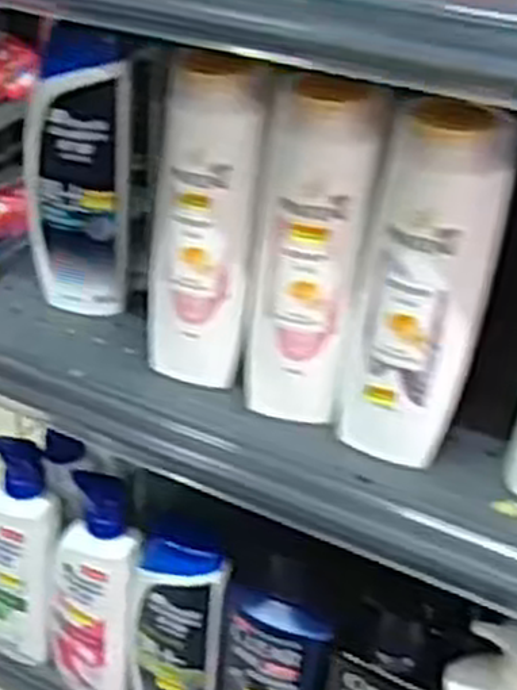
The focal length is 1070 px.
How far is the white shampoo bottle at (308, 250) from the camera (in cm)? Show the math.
Edge pixels: (338, 79), (272, 418)
Real span ≈ 20.5 cm
Span in pixels = sqrt((338 - 272)^2 + (418 - 79)^2) = 345 px
Depth = focal length * real span / span in pixels = 1070 * 20.5 / 345 = 63.6 cm
